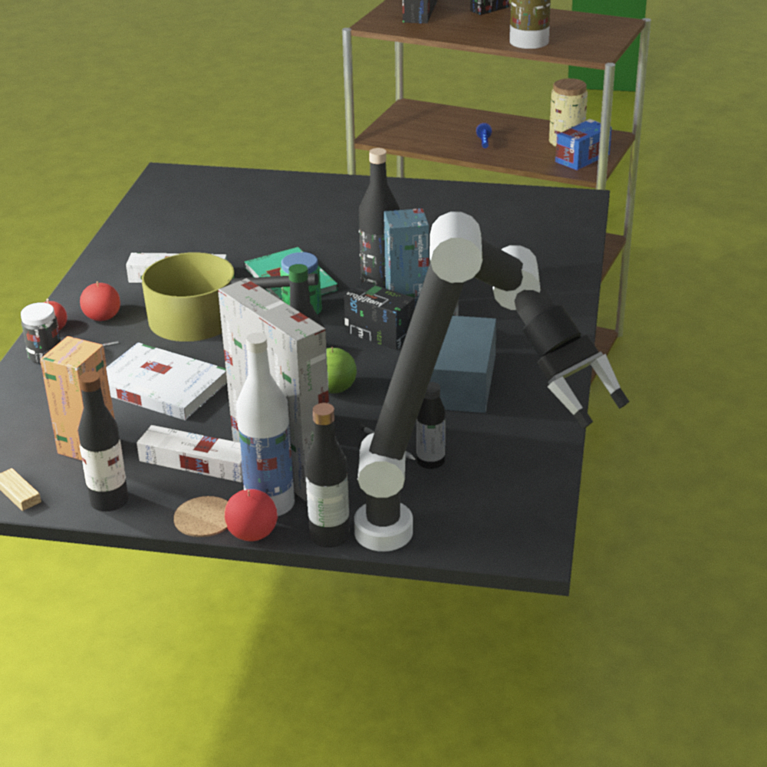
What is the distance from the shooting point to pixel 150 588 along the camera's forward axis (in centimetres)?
295.7

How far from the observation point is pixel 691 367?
362.6 cm

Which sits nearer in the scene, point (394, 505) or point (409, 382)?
point (409, 382)

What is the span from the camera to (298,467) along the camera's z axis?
214.3 cm

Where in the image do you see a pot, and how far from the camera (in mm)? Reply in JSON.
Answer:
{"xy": [193, 281], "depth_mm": 2682}

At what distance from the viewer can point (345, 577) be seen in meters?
2.974

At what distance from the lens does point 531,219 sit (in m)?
2.946

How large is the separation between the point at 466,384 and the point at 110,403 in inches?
23.16

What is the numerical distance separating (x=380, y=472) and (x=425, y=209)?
113.1 cm

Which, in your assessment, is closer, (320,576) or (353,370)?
(353,370)

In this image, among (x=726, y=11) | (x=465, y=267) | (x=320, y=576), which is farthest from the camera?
(x=726, y=11)

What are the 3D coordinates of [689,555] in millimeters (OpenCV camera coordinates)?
(662, 373, 3012)

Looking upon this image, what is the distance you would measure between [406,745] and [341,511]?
0.732 m

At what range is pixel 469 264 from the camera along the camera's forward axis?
1.796 metres

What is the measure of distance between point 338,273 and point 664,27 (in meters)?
3.462

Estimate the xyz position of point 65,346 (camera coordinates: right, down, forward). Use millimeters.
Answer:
(-505, -59, 2211)

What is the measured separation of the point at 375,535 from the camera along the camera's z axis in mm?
2047

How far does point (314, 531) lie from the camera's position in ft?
6.785
